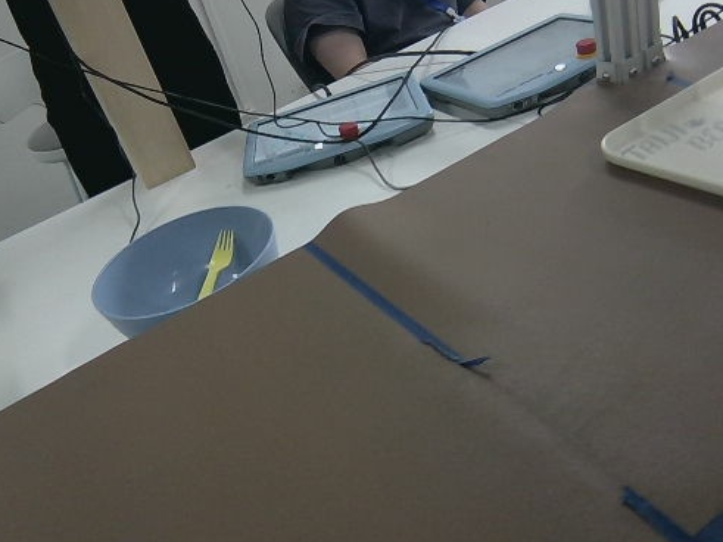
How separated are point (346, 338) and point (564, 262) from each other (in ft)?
0.540

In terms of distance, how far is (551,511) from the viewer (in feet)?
1.130

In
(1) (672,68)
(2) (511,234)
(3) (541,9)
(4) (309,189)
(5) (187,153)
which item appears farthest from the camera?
(3) (541,9)

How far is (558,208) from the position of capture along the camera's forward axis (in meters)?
0.556

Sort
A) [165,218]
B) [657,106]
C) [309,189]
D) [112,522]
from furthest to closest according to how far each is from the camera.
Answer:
[165,218], [309,189], [657,106], [112,522]

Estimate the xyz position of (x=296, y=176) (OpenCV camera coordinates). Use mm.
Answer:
(-95, -139, 997)

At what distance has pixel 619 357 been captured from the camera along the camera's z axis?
0.414 m

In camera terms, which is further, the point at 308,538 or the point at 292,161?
the point at 292,161

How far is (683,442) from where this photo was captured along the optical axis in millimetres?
356

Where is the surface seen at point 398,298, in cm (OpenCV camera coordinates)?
(2.8, 2.0, 51.9)

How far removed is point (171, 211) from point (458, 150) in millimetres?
435

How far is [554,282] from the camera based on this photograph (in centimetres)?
48.4

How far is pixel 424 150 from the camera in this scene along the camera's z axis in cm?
94.6

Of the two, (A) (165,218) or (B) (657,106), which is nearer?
(B) (657,106)

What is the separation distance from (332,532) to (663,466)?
17.1 centimetres

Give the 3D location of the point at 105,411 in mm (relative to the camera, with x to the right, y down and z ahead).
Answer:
(-190, 105, 502)

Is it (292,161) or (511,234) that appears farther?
(292,161)

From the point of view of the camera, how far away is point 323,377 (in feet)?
1.535

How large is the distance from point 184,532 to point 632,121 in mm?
489

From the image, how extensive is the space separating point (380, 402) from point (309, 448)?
0.053m

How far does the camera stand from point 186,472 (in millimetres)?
432

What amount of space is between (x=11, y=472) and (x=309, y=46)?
122.8 centimetres

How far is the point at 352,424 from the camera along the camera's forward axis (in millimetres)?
427
